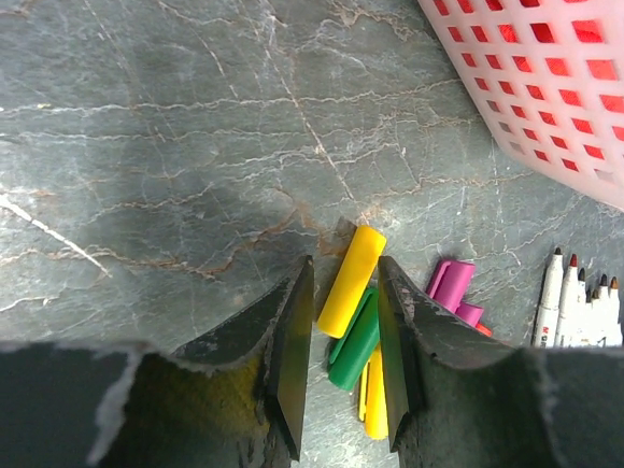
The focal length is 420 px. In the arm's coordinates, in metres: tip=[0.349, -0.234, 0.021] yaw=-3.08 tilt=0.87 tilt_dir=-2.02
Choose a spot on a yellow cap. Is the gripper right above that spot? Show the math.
Yellow cap: at (352, 266)
Spot straight below the gripper: (337, 262)
Offset right in the image ≈ 0.004 m
Offset up in the image ≈ -0.002 m
Image right, in the arm's axes = (cos(yaw), sin(yaw)) = (cos(-3.08), sin(-3.08)) = (-0.998, -0.062)
Image up, in the arm's axes = (-sin(yaw), cos(yaw)) = (0.062, -0.998)
Move = offset right · image right + offset up · image up = 0.004 · (-0.998, -0.062) + (-0.002) · (0.062, -0.998) = (-0.004, 0.002) m
Target = tip + move = (0.349, -0.234) + (-0.004, 0.002) = (0.345, -0.232) m
Distance to move = √((-0.004)² + 0.002²) = 0.004 m
Lined up (within 0.02 m)? 0.004 < 0.02, so yes
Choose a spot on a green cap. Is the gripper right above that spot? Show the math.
Green cap: at (355, 339)
Spot straight below the gripper: (337, 262)
Offset right in the image ≈ 0.006 m
Offset up in the image ≈ -0.031 m
Image right, in the arm's axes = (cos(yaw), sin(yaw)) = (cos(-3.08), sin(-3.08)) = (-0.998, -0.062)
Image up, in the arm's axes = (-sin(yaw), cos(yaw)) = (0.062, -0.998)
Move = offset right · image right + offset up · image up = 0.006 · (-0.998, -0.062) + (-0.031) · (0.062, -0.998) = (-0.008, 0.031) m
Target = tip + move = (0.349, -0.234) + (-0.008, 0.031) = (0.341, -0.203) m
Distance to move = √((-0.008)² + 0.031²) = 0.032 m
Lined up (within 0.02 m)? 0.032 ≥ 0.02, so no
